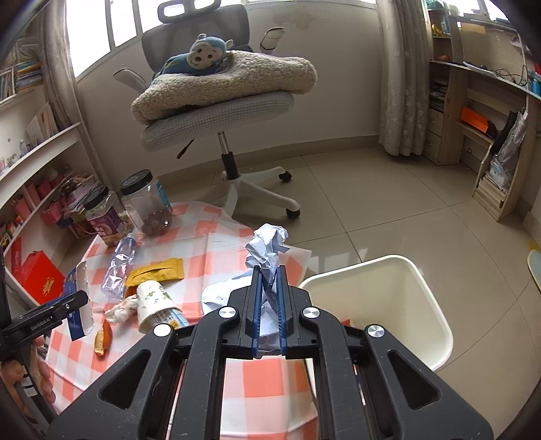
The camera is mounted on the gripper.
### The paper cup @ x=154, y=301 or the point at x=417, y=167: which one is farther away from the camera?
The point at x=417, y=167

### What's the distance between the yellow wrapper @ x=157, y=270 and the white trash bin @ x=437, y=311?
About 516 mm

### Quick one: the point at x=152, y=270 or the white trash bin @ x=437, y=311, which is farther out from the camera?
The point at x=152, y=270

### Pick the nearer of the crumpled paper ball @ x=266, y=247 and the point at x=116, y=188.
The crumpled paper ball @ x=266, y=247

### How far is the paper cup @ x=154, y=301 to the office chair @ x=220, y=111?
About 456 mm

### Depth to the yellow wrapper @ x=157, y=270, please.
About 374 mm

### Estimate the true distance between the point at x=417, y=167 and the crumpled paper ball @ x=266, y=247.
About 1342 mm

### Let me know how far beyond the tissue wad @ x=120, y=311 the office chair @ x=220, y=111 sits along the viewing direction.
About 181 mm

